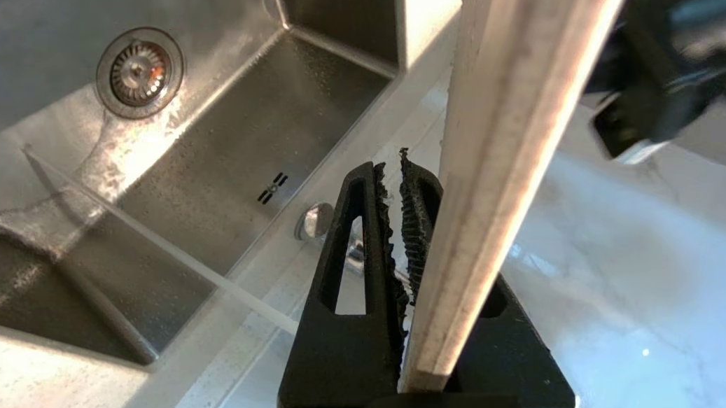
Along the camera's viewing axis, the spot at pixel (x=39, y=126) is forty-seven centimetres out.
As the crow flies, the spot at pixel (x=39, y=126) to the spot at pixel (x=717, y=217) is eighty-six centimetres.
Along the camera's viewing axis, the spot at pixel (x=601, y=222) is sixty-four centimetres out.
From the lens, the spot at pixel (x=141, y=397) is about forty-eight centimetres away.
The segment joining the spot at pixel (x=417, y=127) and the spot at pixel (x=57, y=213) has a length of fifty-one centimetres.
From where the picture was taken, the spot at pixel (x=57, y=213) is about fifty-three centimetres away.
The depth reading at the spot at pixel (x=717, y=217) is sixty-two centimetres.
